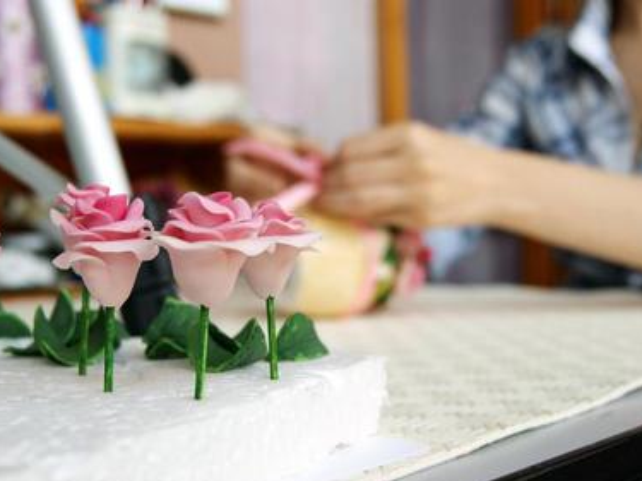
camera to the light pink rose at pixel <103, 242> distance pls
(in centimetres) 40.9 centimetres.
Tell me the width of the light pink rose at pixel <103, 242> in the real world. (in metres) 0.032 metres.
